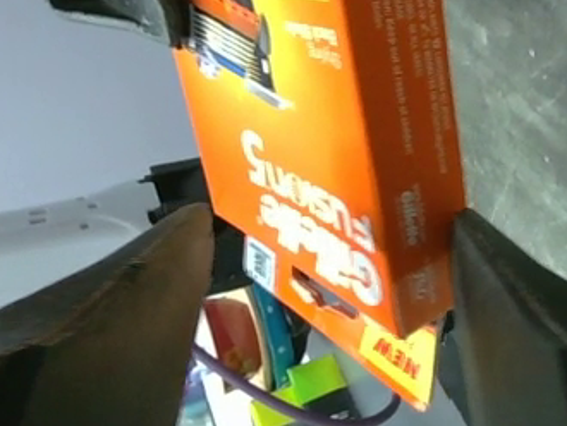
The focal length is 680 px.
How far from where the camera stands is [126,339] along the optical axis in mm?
99

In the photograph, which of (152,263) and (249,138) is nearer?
(152,263)

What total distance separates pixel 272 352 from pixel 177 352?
66.7 centimetres

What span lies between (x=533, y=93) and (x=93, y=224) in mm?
250

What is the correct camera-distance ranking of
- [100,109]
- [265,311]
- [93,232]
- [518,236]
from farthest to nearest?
[265,311] → [100,109] → [93,232] → [518,236]

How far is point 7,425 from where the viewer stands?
6.8cm

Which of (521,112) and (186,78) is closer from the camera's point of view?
(186,78)

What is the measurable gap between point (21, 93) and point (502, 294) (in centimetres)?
63.7

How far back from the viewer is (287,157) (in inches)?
6.63

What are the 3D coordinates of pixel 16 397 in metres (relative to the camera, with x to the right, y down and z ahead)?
(-0.025, 0.017, 0.069)

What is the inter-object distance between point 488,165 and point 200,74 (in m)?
0.172

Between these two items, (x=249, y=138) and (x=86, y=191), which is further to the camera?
(x=86, y=191)

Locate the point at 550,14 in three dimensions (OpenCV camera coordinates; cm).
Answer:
(9.9, -7.3, 23.5)

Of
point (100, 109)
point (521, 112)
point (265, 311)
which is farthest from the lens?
point (265, 311)

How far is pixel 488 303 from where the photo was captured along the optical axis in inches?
4.00

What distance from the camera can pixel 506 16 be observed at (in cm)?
26.4

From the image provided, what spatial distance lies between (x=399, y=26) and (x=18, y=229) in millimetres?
315

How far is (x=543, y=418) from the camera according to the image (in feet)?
0.240

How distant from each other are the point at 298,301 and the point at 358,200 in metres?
0.077

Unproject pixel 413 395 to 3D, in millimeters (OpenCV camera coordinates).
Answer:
(32, 44, 169)

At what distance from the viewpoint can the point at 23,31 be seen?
24.55 inches

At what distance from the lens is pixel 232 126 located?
19.3 centimetres

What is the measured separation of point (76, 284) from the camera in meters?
0.103
